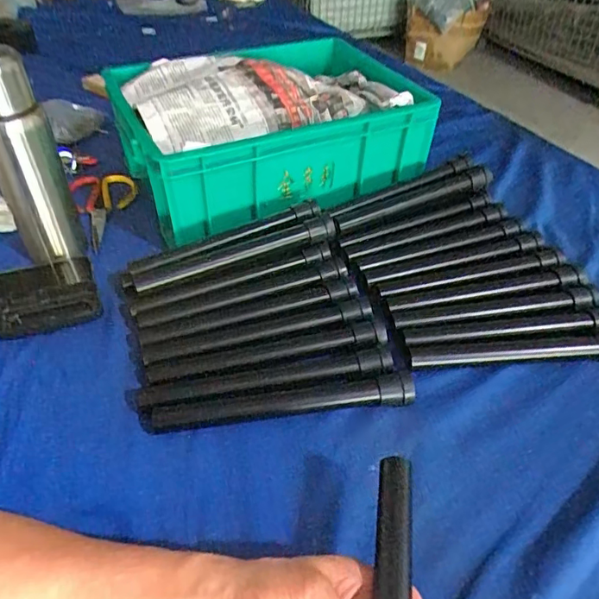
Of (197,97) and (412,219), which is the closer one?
(197,97)

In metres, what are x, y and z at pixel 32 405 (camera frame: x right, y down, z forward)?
(-0.254, 0.101, 0.476)

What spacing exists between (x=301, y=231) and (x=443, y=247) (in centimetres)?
18.6

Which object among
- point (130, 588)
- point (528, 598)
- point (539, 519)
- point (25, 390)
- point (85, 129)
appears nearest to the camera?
point (130, 588)

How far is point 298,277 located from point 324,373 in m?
0.14

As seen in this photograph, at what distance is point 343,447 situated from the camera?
1.483ft

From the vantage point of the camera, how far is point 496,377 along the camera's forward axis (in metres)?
0.52

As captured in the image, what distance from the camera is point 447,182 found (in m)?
0.70

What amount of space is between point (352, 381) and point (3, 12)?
1.10 m

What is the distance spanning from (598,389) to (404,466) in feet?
0.86

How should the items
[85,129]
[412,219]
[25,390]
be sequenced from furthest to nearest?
[85,129]
[412,219]
[25,390]

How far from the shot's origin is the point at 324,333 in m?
0.53

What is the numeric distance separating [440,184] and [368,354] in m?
0.31

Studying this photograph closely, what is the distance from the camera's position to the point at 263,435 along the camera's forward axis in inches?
17.96

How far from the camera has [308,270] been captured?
60.3cm

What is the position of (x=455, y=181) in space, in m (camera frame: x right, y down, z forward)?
(0.218, -0.165, 0.699)

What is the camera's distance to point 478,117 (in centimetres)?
92.4

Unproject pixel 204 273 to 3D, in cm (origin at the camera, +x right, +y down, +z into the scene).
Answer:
(-10.9, -3.0, 57.4)

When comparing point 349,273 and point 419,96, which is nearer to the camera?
point 349,273

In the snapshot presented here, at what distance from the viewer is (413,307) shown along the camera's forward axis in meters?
0.57

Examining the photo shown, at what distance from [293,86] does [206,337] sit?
0.38m

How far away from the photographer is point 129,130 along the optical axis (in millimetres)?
583

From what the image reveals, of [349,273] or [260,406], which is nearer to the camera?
[260,406]
